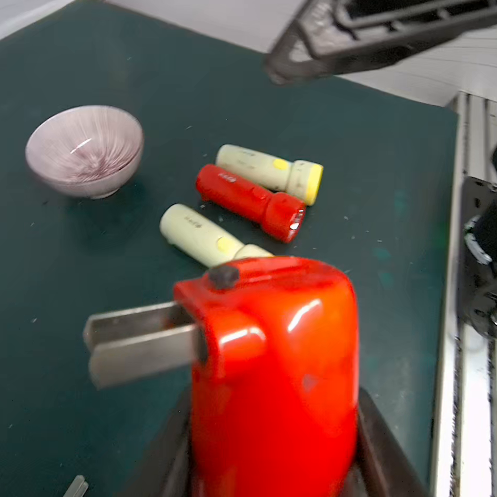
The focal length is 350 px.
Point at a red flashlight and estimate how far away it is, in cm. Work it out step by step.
Location: (267, 208)
Endpoints: (198, 174), (299, 225)
Apparent span = √((299 - 198)² + (225 - 174)²) = 113 px
Actual span ≈ 12.4 cm
Distance from the camera = focal length × actual span / apparent span = 350 × 12.4 / 113 = 38.4 cm
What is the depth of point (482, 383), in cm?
31.4
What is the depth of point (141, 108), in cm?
49.7
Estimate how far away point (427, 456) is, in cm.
27.7
